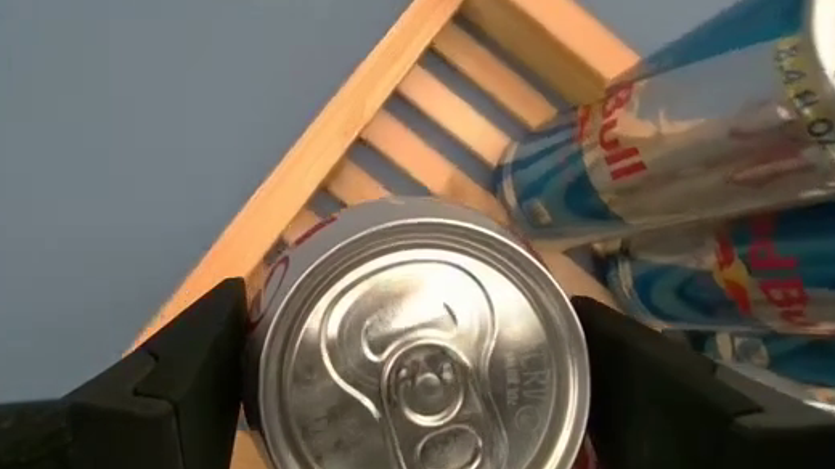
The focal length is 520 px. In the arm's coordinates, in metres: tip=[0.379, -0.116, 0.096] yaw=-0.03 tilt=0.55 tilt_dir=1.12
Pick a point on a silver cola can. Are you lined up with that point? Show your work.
Silver cola can: at (418, 391)
Spot straight below the gripper: (424, 324)
Offset right in the image ~ -0.003 m
Offset up in the image ~ -0.013 m
Image right, in the arm's axes = (cos(yaw), sin(yaw)) = (cos(-0.03), sin(-0.03)) = (1.000, -0.030)
Image up, in the arm's axes = (-sin(yaw), cos(yaw)) = (0.030, 1.000)
Move = offset right * image right + offset up * image up = -0.003 * (1.000, -0.030) + (-0.013) * (0.030, 1.000) = (-0.003, -0.013) m
Target = tip + move = (0.379, -0.116) + (-0.003, -0.013) = (0.376, -0.129) m
Length of the move = sqrt((-0.003)**2 + (-0.013)**2) = 0.013 m
Lined up (within 0.02 m)? 0.013 < 0.02, so yes
